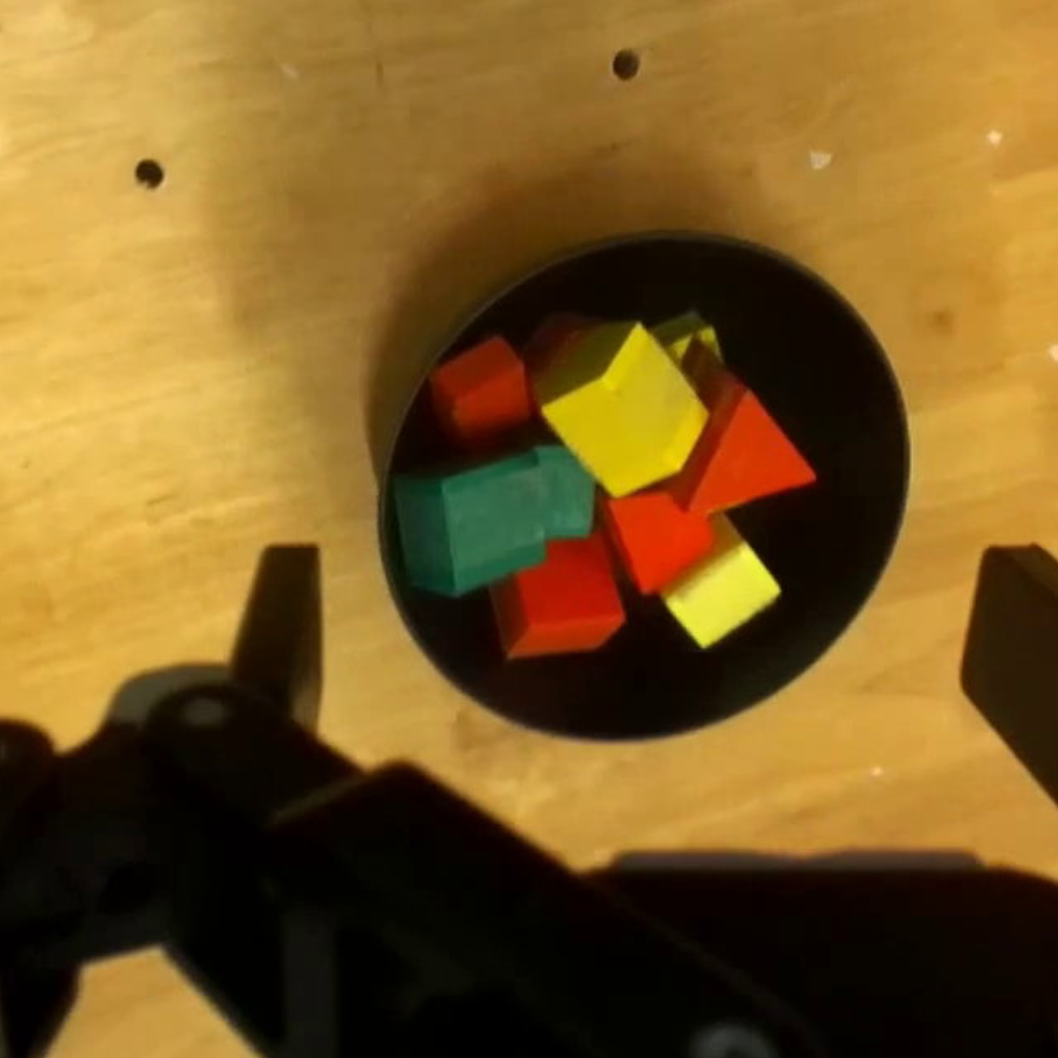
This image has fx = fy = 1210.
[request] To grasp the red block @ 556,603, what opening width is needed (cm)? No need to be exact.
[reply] That'd be about 4 centimetres.
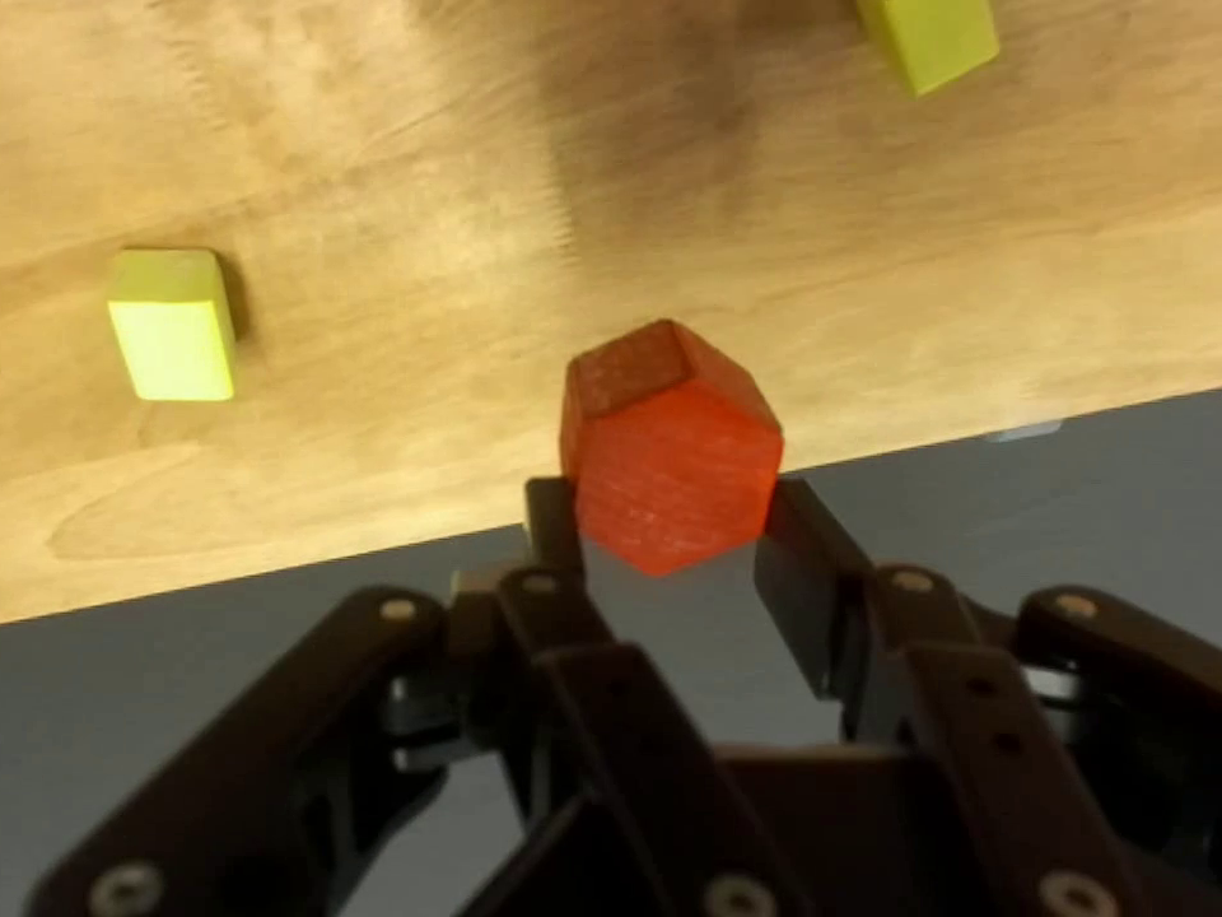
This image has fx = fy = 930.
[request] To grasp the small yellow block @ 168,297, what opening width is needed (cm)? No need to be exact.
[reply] That'd be about 3 centimetres.
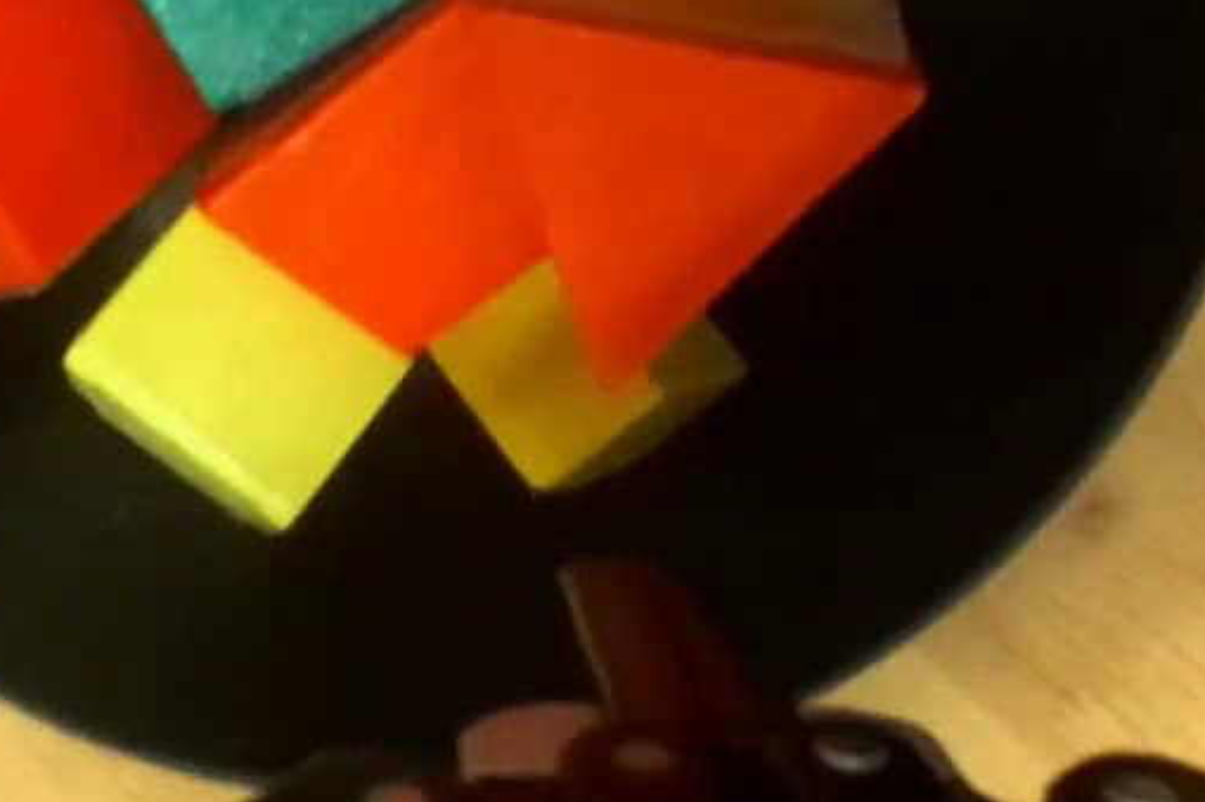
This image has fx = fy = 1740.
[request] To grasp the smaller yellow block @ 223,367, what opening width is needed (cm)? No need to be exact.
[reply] That'd be about 3 centimetres.
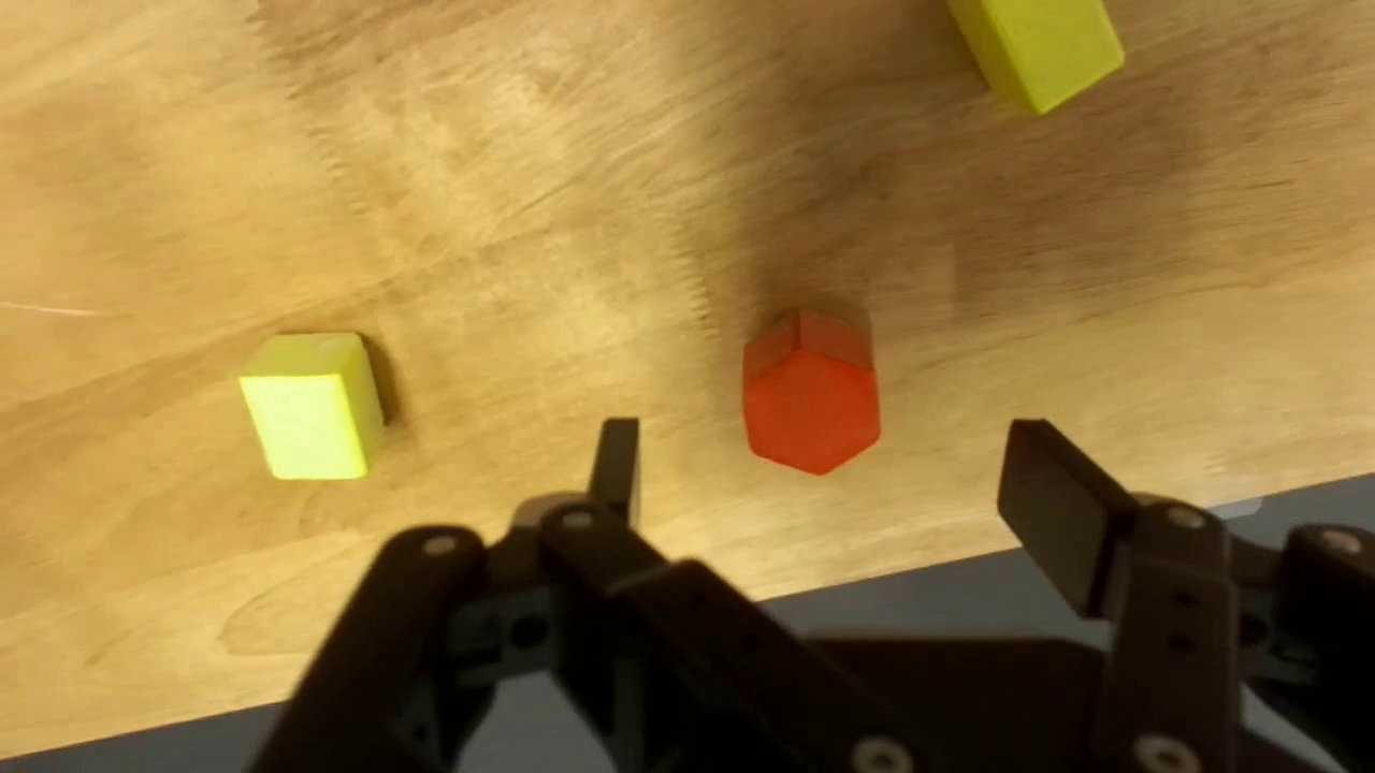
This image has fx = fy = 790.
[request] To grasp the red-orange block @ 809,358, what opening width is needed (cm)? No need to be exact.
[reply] That'd be about 3 centimetres.
